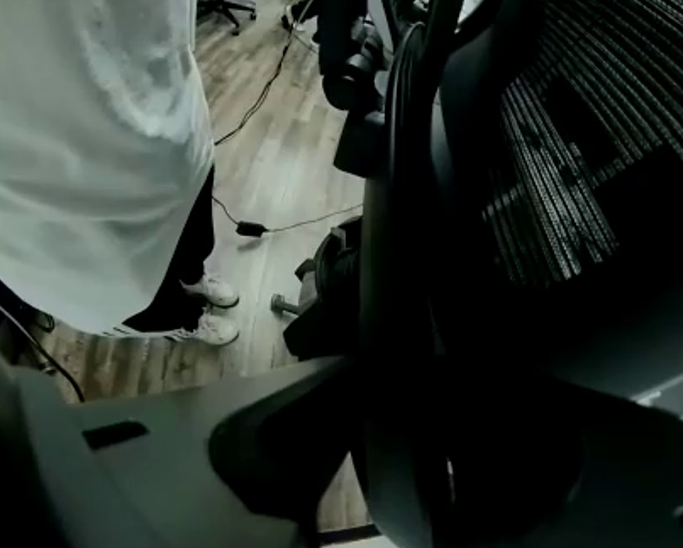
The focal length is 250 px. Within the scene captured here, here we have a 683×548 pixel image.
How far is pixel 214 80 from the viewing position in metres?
1.24

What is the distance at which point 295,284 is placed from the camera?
3.503ft

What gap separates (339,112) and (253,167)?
0.73 m

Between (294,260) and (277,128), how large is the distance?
30.37 inches

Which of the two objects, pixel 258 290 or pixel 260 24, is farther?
pixel 260 24

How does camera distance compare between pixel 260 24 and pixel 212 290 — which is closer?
pixel 212 290

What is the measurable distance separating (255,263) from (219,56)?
1.48 meters

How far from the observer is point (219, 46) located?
1334 millimetres

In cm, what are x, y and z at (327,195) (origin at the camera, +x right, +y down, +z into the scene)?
(-7.5, -38.5, 124.4)

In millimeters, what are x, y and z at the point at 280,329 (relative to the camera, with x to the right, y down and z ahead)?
(-234, 214, 994)

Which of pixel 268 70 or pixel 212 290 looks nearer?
pixel 212 290

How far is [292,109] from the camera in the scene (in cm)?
135.5

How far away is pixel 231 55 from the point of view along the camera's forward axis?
1.34 m

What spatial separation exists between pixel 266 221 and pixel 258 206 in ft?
0.28

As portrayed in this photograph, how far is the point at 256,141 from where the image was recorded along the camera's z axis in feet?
3.97

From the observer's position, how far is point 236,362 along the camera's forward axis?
2.991ft

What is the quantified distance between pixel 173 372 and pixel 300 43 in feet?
7.67

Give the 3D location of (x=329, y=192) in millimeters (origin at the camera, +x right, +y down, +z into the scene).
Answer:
(-67, -407, 1254)

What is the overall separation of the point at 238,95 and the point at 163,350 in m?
1.35

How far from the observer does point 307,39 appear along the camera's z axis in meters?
1.67

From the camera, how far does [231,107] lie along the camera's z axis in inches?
48.31
